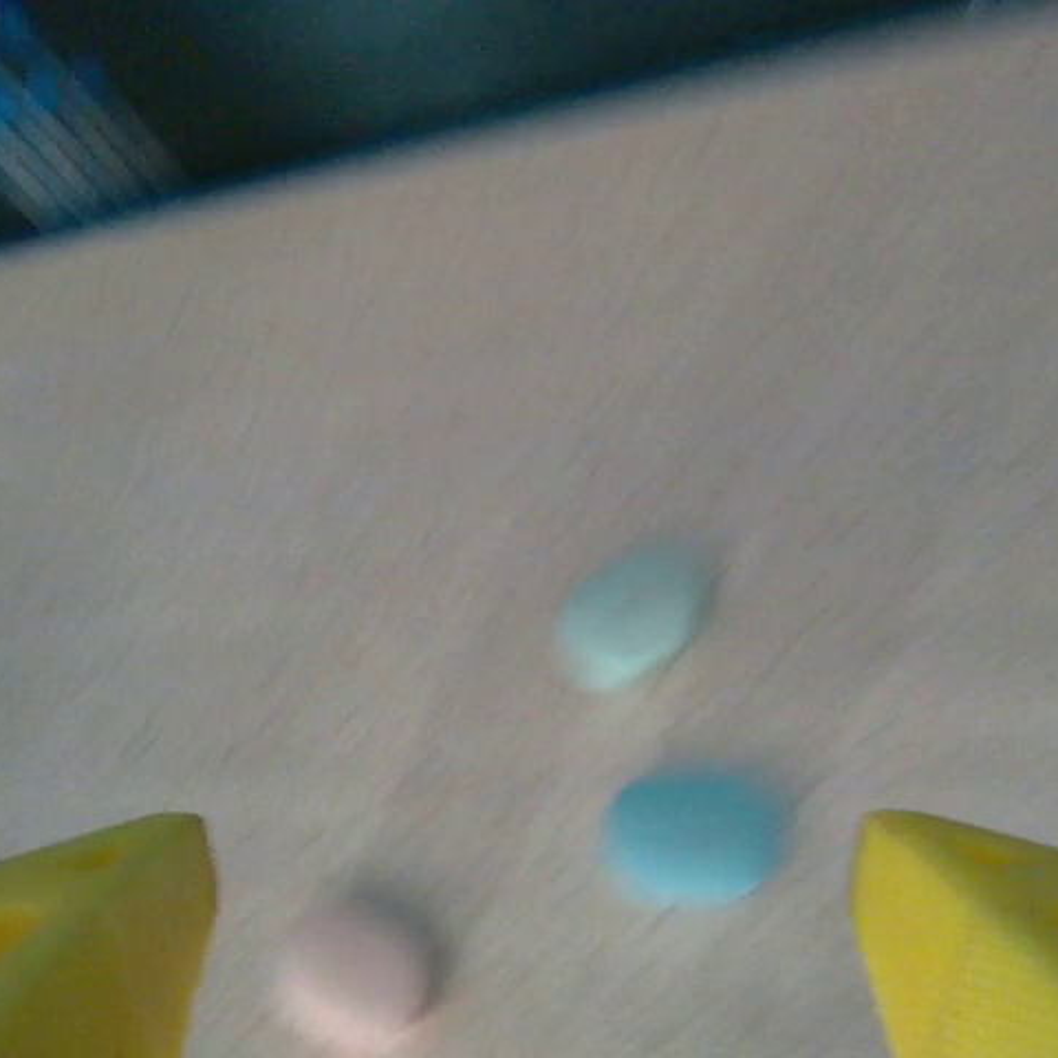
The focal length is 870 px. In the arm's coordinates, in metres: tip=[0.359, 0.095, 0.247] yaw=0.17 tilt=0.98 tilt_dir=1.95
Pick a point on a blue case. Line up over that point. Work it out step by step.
Blue case: at (695, 834)
Where the gripper would land: (735, 952)
Offset right in the image ≈ -0.006 m
Offset up in the image ≈ 0.035 m
Image right, in the arm's axes = (cos(yaw), sin(yaw)) = (cos(0.17), sin(0.17)) = (0.986, 0.169)
Image up, in the arm's axes = (-sin(yaw), cos(yaw)) = (-0.169, 0.986)
Move = offset right × image right + offset up × image up = -0.006 × (0.986, 0.169) + 0.035 × (-0.169, 0.986) = (-0.012, 0.033) m
Goal = tip + move = (0.359, 0.095) + (-0.012, 0.033) = (0.347, 0.128) m
Distance to move = √((-0.012)² + 0.033²) = 0.035 m
Already lined up (within 0.02 m)? 0.035 ≥ 0.02, so no
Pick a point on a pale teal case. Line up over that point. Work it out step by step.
Pale teal case: at (633, 618)
Where the gripper would land: (735, 952)
Offset right in the image ≈ -0.022 m
Offset up in the image ≈ 0.113 m
Image right, in the arm's axes = (cos(yaw), sin(yaw)) = (cos(0.17), sin(0.17)) = (0.986, 0.169)
Image up, in the arm's axes = (-sin(yaw), cos(yaw)) = (-0.169, 0.986)
Move = offset right × image right + offset up × image up = -0.022 × (0.986, 0.169) + 0.113 × (-0.169, 0.986) = (-0.041, 0.108) m
Goal = tip + move = (0.359, 0.095) + (-0.041, 0.108) = (0.318, 0.203) m
Distance to move = √((-0.041)² + 0.108²) = 0.116 m
Already lined up (within 0.02 m)? 0.116 ≥ 0.02, so no
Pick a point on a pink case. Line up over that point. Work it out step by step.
Pink case: at (349, 970)
Where the gripper would land: (735, 952)
Offset right in the image ≈ -0.147 m
Offset up in the image ≈ -0.004 m
Image right, in the arm's axes = (cos(yaw), sin(yaw)) = (cos(0.17), sin(0.17)) = (0.986, 0.169)
Image up, in the arm's axes = (-sin(yaw), cos(yaw)) = (-0.169, 0.986)
Move = offset right × image right + offset up × image up = -0.147 × (0.986, 0.169) + (-0.004) × (-0.169, 0.986) = (-0.144, -0.029) m
Goal = tip + move = (0.359, 0.095) + (-0.144, -0.029) = (0.215, 0.066) m
Distance to move = √((-0.144)² + (-0.029)²) = 0.147 m
Already lined up (within 0.02 m)? 0.147 ≥ 0.02, so no
